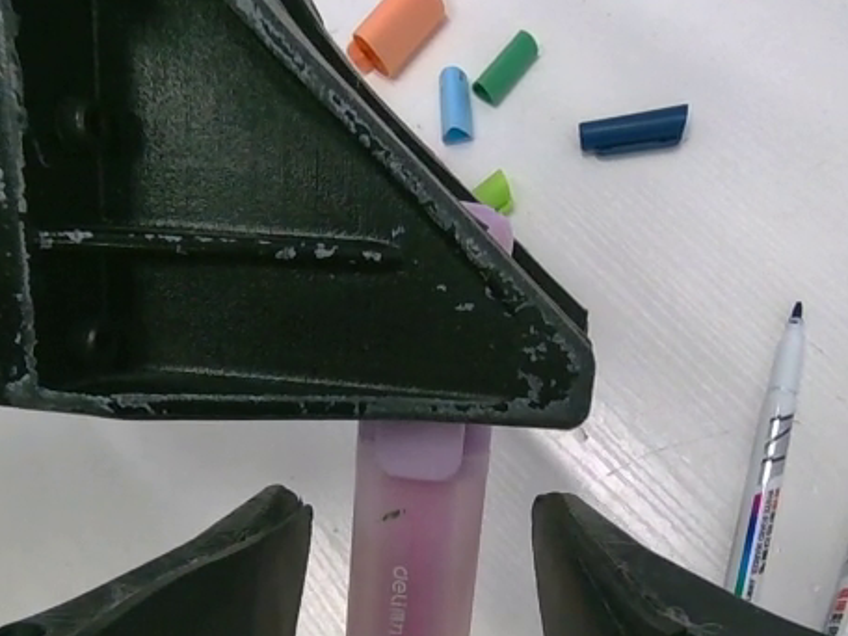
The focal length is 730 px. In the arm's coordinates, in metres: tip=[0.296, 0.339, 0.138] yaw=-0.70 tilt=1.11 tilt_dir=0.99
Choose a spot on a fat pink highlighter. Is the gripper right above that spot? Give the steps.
Fat pink highlighter: at (421, 471)
Going straight down, the gripper lands at: (418, 506)
Gap right in the picture ≈ 0.007 m
Gap up in the picture ≈ 0.002 m
Picture right, in the arm's axes = (cos(yaw), sin(yaw)) = (cos(-0.70), sin(-0.70)) = (0.765, -0.644)
Picture up, in the arm's axes = (-sin(yaw), cos(yaw)) = (0.644, 0.765)
Move = gap right × picture right + gap up × picture up = 0.007 × (0.765, -0.644) + 0.002 × (0.644, 0.765) = (0.007, -0.003) m
New position = tip + move = (0.296, 0.339) + (0.007, -0.003) = (0.303, 0.336) m
Length of the move = √(0.007² + (-0.003)²) = 0.008 m
Lined up (within 0.02 m)? 0.008 < 0.02, so yes
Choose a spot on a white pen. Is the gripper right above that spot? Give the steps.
White pen: at (767, 462)
Going straight down, the gripper lands at: (418, 506)
Gap right in the picture ≈ 0.094 m
Gap up in the picture ≈ 0.025 m
Picture right, in the arm's axes = (cos(yaw), sin(yaw)) = (cos(-0.70), sin(-0.70)) = (0.765, -0.644)
Picture up, in the arm's axes = (-sin(yaw), cos(yaw)) = (0.644, 0.765)
Move = gap right × picture right + gap up × picture up = 0.094 × (0.765, -0.644) + 0.025 × (0.644, 0.765) = (0.088, -0.041) m
New position = tip + move = (0.296, 0.339) + (0.088, -0.041) = (0.384, 0.298) m
Length of the move = √(0.088² + (-0.041)²) = 0.097 m
Lined up (within 0.02 m)? 0.097 ≥ 0.02, so no
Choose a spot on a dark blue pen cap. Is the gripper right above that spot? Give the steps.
Dark blue pen cap: at (648, 131)
Going straight down, the gripper lands at: (418, 506)
Gap right in the picture ≈ 0.062 m
Gap up in the picture ≈ 0.156 m
Picture right, in the arm's axes = (cos(yaw), sin(yaw)) = (cos(-0.70), sin(-0.70)) = (0.765, -0.644)
Picture up, in the arm's axes = (-sin(yaw), cos(yaw)) = (0.644, 0.765)
Move = gap right × picture right + gap up × picture up = 0.062 × (0.765, -0.644) + 0.156 × (0.644, 0.765) = (0.148, 0.079) m
New position = tip + move = (0.296, 0.339) + (0.148, 0.079) = (0.444, 0.418) m
Length of the move = √(0.148² + 0.079²) = 0.168 m
Lined up (within 0.02 m)? 0.168 ≥ 0.02, so no
